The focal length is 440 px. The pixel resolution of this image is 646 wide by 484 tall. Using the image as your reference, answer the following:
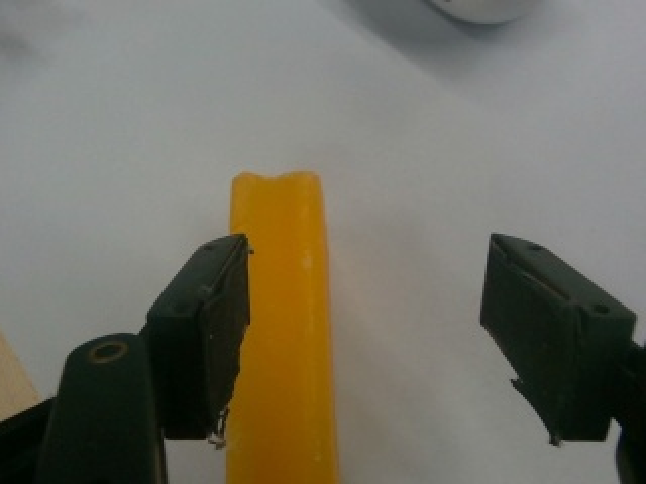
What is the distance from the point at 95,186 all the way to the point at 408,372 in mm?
174

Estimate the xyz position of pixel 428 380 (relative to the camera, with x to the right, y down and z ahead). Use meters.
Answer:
(0.044, 0.057, 0.182)

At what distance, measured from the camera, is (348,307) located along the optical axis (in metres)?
0.193

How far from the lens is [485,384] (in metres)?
0.180

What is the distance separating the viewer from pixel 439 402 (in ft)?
0.586

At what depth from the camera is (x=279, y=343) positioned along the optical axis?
125mm

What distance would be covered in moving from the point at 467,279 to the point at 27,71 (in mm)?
258

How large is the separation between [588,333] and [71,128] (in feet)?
0.818

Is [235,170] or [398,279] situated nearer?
[398,279]

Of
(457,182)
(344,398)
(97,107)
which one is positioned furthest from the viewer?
(97,107)

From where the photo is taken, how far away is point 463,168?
209 millimetres

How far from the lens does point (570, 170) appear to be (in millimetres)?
205

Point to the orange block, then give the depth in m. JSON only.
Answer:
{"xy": [281, 321], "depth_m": 0.127}

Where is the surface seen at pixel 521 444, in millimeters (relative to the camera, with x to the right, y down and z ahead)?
(79, 81, 172)

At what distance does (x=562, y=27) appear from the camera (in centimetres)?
23.1

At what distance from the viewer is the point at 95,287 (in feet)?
0.666

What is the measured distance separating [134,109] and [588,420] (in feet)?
0.778

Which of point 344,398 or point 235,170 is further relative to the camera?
point 235,170
